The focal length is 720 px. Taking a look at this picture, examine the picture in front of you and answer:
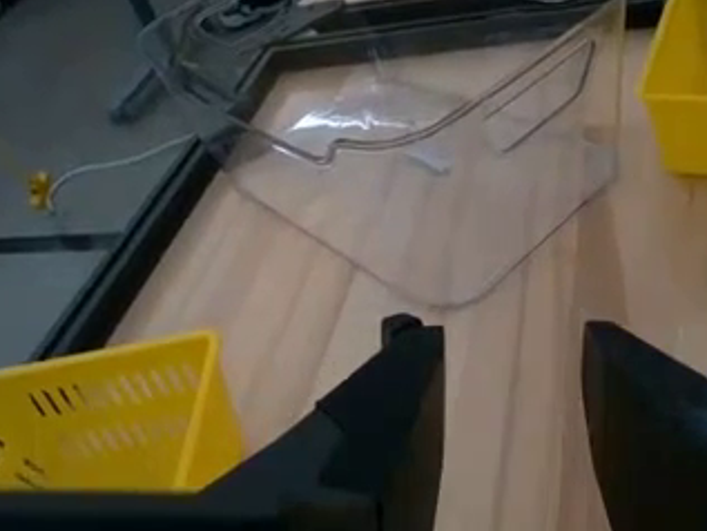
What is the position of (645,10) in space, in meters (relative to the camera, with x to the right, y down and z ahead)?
(0.203, -0.179, 0.473)

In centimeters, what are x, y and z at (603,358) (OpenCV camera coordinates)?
(3.2, 1.2, 8.9)

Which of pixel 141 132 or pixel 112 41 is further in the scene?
pixel 112 41

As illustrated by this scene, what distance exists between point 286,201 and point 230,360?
0.12 meters

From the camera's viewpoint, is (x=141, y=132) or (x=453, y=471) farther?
(x=141, y=132)

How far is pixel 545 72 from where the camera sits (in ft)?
1.58

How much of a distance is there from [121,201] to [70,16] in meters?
1.87

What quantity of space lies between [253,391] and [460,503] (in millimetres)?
121

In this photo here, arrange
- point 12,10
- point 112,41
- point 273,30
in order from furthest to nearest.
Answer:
1. point 12,10
2. point 112,41
3. point 273,30

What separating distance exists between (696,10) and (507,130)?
0.14 meters

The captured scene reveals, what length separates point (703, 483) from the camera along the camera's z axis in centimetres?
6.4

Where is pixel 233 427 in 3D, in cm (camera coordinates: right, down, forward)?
(-4.7, 6.5, 30.3)

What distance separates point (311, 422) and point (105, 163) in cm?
252.7

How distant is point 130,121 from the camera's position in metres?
2.62

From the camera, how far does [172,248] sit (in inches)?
18.18

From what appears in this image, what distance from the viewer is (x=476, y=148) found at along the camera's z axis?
0.44 m

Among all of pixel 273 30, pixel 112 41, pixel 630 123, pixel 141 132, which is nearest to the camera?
pixel 630 123

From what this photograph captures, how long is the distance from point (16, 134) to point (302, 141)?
8.571ft

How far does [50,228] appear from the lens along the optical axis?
2.25 meters

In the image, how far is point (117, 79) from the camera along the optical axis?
294.9 centimetres

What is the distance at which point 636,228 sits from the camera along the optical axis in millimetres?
350

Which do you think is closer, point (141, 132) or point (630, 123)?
point (630, 123)

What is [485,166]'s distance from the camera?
16.77 inches
